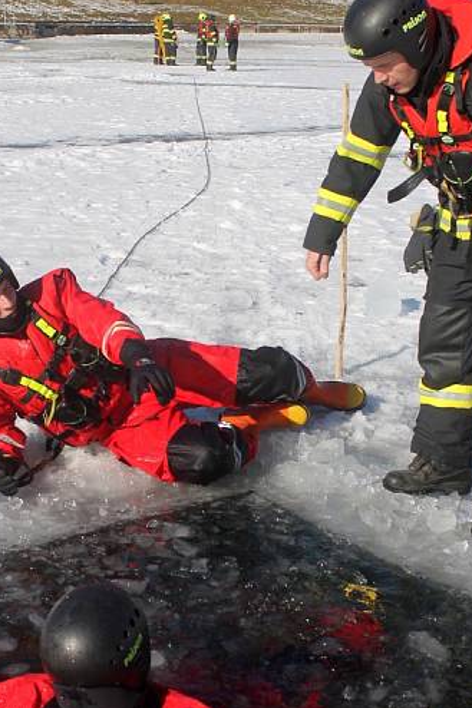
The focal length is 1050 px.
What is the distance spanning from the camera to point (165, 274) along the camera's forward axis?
296 inches

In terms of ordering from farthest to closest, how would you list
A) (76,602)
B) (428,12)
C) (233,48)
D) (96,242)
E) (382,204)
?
(233,48)
(382,204)
(96,242)
(428,12)
(76,602)

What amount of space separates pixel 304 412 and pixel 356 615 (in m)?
1.60

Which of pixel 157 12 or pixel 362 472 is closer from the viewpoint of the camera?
pixel 362 472

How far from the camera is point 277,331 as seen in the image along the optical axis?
6348 mm

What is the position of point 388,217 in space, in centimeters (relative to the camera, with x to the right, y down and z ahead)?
(143, -129, 990)

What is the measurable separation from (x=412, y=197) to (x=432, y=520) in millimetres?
7290

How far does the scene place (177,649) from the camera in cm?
326

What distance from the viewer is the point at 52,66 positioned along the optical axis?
24.6 metres

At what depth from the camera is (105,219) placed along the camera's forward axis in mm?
9249

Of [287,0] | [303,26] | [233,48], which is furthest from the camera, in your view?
[287,0]

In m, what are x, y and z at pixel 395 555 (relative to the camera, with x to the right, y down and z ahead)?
(0.59, 0.75, 3.88)

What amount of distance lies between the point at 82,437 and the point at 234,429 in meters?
0.67

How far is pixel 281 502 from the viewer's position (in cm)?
433

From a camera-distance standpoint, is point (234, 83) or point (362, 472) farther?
point (234, 83)

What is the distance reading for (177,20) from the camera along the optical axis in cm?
4340

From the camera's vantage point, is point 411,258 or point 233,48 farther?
point 233,48

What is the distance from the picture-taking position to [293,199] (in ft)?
33.6

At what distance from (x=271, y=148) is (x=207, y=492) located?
9523 mm

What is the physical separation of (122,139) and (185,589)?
35.8ft

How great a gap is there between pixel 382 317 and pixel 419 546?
2965 millimetres

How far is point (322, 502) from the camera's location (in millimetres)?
4295

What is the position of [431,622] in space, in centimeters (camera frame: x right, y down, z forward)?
(64, 89, 342)
